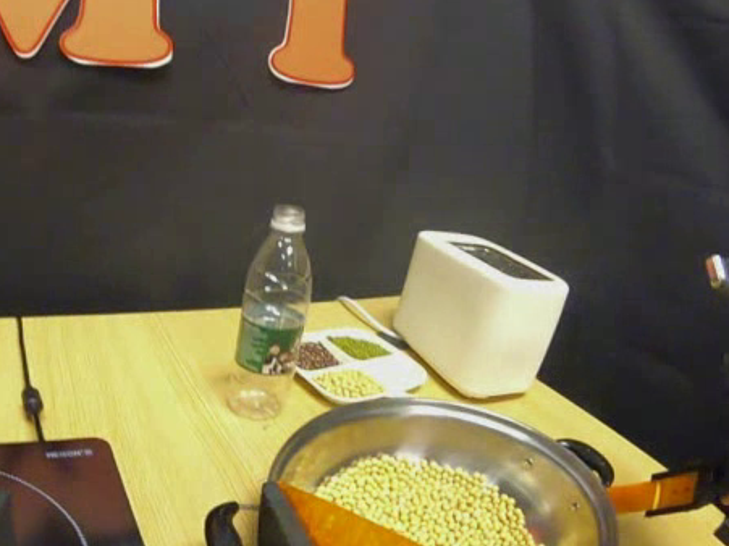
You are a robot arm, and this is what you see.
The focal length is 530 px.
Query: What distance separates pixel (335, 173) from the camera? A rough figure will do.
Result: 90 cm.
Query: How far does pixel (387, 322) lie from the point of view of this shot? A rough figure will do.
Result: 80 cm.
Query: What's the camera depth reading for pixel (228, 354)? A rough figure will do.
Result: 61 cm.
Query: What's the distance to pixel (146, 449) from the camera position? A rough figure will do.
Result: 40 cm.
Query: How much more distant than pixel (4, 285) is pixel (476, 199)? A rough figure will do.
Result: 53 cm.
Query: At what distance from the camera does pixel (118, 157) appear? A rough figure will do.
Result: 65 cm.
